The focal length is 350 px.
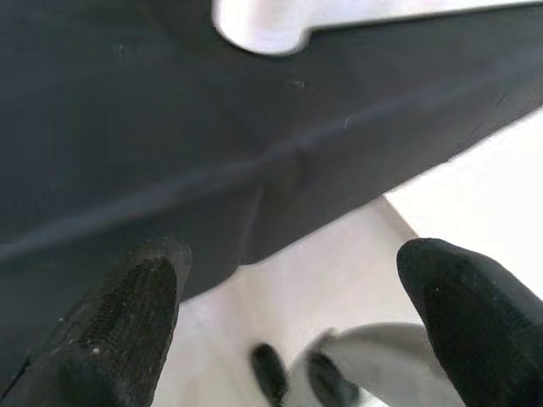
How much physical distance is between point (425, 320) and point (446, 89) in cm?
19.9

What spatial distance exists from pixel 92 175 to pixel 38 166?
20 mm

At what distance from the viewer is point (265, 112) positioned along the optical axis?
17.5 centimetres

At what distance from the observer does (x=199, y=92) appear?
17.1 centimetres

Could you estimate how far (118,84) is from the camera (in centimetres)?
16.0

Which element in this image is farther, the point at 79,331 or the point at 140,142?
the point at 140,142

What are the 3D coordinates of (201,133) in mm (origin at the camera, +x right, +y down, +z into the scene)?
(-35, -31, 158)

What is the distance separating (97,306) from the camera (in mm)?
65

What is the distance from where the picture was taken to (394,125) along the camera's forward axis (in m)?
0.21

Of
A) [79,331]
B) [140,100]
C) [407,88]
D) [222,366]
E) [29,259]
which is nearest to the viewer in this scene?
[79,331]

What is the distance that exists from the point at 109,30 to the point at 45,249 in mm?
122

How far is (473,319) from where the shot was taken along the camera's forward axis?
0.07m

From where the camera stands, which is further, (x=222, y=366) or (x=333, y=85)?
(x=222, y=366)

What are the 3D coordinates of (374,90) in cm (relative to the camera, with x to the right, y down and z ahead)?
(5.9, -6.7, 20.8)

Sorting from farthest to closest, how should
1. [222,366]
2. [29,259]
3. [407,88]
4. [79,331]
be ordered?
[222,366] > [407,88] > [29,259] > [79,331]

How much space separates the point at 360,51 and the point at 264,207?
12.7 cm

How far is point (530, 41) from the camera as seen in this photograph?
30.5cm

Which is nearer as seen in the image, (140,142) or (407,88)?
(140,142)

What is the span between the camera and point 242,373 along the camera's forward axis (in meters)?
0.76

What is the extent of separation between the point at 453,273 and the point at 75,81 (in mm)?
168

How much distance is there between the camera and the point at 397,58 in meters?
0.23

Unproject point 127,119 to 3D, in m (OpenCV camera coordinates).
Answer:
(-0.066, -0.036, 0.152)

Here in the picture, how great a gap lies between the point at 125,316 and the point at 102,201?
0.250 ft
